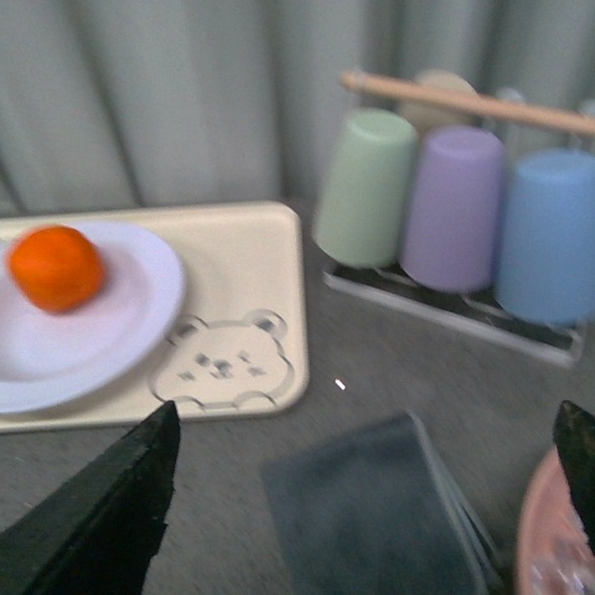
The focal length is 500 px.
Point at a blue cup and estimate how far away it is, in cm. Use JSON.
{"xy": [552, 237], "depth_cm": 32.8}
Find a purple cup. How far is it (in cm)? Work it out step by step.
Location: (453, 208)
Opposite edges: (443, 290), (466, 127)
Apparent size = √((466 - 443)² + (290 - 127)²) = 165 px
True size ≈ 12.2 cm
Depth = focal length · true size / apparent size = 500 · 12.2 / 165 = 37.0 cm
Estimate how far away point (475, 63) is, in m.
0.509
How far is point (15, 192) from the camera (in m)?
0.594
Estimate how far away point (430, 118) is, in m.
0.388
